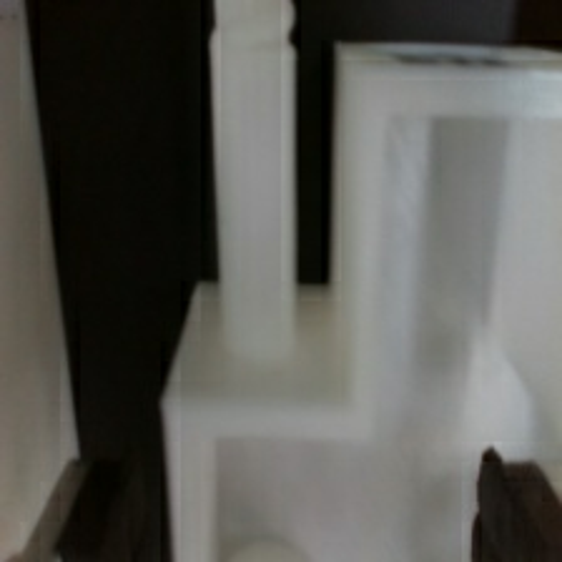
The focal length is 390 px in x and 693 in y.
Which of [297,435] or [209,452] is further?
[209,452]

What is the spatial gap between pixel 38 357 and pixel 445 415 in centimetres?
9.5

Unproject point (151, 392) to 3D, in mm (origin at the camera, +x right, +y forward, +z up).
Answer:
(-32, 96, -16)

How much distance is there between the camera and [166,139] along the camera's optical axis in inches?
3.31

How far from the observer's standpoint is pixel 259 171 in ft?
0.23

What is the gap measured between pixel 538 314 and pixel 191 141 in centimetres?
8.0

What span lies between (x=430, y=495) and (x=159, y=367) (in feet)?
0.23

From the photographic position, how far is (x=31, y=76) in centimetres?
8.2

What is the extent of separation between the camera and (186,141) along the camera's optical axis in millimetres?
84

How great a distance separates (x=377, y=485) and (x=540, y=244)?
48 millimetres

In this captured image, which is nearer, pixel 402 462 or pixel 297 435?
pixel 297 435

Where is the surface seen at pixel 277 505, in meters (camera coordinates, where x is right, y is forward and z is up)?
(-0.002, 0.101, -0.033)

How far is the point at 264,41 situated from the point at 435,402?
0.206 feet

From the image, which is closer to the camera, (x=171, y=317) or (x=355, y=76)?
(x=355, y=76)

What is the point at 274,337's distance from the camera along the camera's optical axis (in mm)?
75

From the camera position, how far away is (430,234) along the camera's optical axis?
87 mm

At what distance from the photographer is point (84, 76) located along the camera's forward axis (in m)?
0.08

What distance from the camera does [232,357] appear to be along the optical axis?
0.07 m

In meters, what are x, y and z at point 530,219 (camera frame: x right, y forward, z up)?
(0.053, 0.086, 0.007)

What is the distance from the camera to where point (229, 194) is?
0.233 ft
